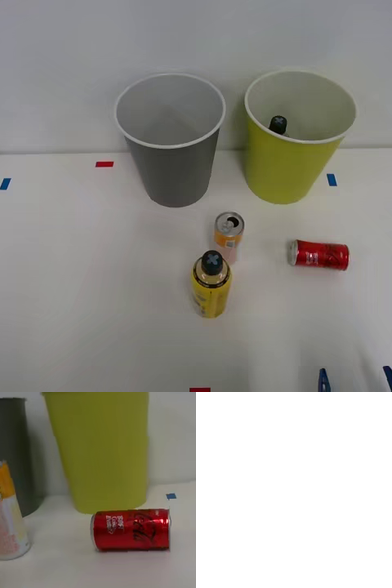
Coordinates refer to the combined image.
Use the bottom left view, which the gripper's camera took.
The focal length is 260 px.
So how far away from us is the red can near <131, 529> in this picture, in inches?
12.9 inches
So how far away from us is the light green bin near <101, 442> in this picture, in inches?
17.1 inches
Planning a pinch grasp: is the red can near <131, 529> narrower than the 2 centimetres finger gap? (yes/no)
No
